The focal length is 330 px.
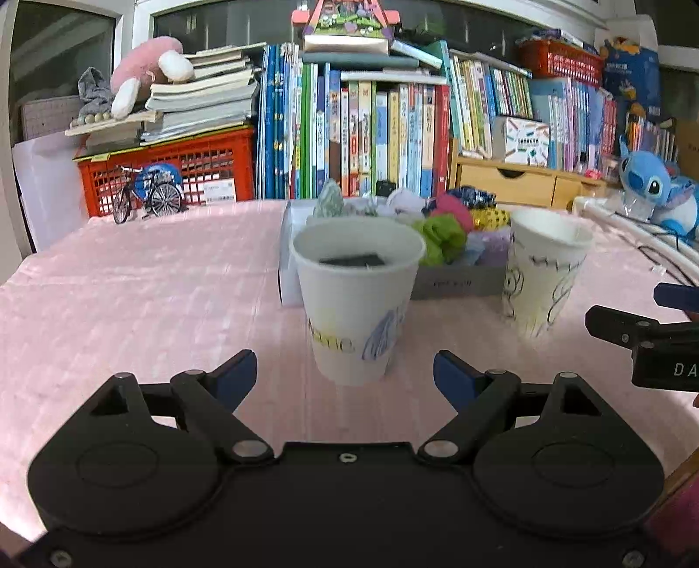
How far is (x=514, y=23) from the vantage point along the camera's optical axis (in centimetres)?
61.0

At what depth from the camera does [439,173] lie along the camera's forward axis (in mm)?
599

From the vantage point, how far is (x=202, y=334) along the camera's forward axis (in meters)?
0.240

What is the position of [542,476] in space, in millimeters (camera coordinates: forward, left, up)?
(44, -36, -37)

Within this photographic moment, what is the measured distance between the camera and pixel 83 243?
412 millimetres

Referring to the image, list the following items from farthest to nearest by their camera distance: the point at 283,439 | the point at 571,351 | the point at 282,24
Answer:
the point at 282,24
the point at 571,351
the point at 283,439

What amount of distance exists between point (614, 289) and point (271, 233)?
0.459m

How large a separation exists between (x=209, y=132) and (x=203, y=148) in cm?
3.5

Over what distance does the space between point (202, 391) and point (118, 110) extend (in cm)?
55.4

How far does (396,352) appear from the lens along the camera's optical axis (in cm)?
22.9

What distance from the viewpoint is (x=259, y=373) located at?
8.16 inches

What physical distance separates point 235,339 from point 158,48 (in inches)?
22.12

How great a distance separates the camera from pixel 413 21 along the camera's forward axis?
0.654 metres

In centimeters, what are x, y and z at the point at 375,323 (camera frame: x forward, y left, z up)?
(17.4, -1.5, -2.6)

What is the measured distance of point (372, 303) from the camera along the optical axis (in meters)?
0.164

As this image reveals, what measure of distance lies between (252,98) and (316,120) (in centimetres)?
12.8

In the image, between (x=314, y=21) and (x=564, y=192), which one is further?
(x=564, y=192)

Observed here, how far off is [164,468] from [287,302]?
0.227 meters

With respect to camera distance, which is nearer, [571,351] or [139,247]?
[571,351]

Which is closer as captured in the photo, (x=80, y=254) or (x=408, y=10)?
(x=80, y=254)

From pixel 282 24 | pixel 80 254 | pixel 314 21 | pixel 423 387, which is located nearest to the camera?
pixel 423 387

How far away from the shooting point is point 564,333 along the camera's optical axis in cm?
24.0

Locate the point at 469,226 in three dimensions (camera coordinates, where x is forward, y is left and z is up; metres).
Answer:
(0.266, -0.105, 0.042)
